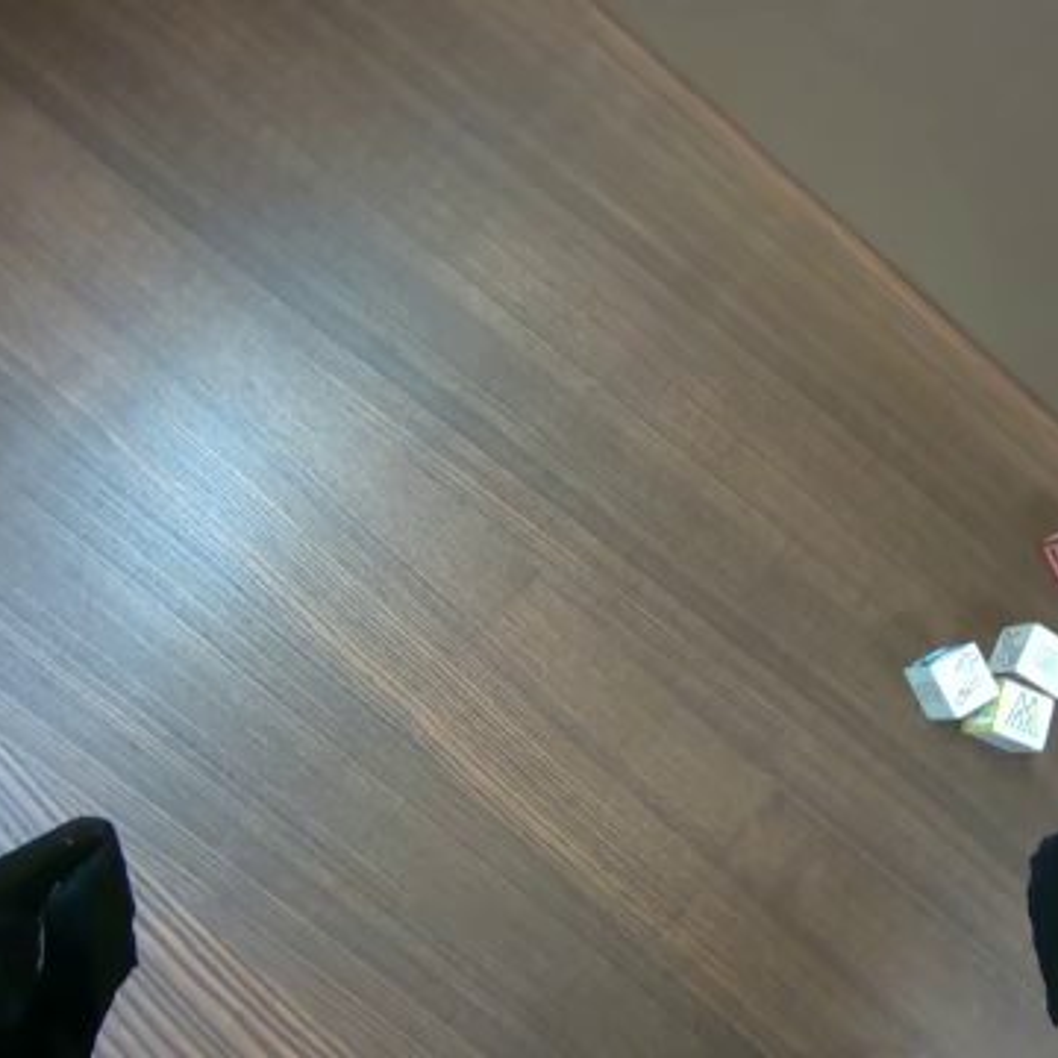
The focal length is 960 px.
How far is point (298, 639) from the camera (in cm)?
45.6
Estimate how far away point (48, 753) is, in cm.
42.2
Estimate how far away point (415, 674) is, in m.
0.463
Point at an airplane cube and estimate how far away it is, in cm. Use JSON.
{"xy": [953, 686], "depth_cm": 49.1}
